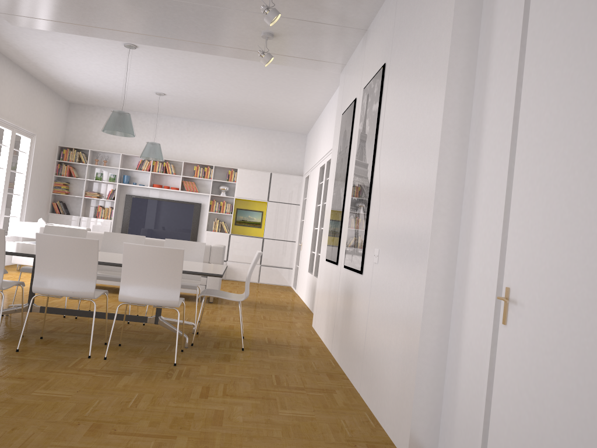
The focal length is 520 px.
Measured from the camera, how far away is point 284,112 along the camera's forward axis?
10.1m

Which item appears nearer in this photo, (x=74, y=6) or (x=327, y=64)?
(x=74, y=6)

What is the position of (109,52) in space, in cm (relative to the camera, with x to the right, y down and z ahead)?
(-278, -237, 763)

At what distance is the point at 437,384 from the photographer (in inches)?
110

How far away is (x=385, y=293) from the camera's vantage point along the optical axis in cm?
353

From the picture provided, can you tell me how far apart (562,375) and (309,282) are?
6.96 m

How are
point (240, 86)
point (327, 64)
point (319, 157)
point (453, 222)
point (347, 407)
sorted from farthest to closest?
point (319, 157) > point (240, 86) > point (327, 64) > point (347, 407) > point (453, 222)

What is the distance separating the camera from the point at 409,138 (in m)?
3.41

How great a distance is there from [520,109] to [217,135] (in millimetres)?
10051

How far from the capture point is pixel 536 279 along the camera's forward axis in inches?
79.1

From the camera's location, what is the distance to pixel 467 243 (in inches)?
107

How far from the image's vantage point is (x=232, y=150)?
467 inches

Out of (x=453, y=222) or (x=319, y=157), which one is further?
(x=319, y=157)

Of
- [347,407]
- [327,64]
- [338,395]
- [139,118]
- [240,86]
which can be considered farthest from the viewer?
[139,118]

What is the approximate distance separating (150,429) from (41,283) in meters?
1.83

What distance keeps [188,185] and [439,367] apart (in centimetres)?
930

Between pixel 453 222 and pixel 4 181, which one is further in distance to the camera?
pixel 4 181

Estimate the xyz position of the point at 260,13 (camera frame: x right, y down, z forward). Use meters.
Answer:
(-0.38, -2.02, 5.24)

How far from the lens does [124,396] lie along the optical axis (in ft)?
10.7

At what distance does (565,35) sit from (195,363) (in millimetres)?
3500

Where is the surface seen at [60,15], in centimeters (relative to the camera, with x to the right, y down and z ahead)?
(-272, -226, 591)

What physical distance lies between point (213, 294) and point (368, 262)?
1.64 meters

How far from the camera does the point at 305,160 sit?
1172cm
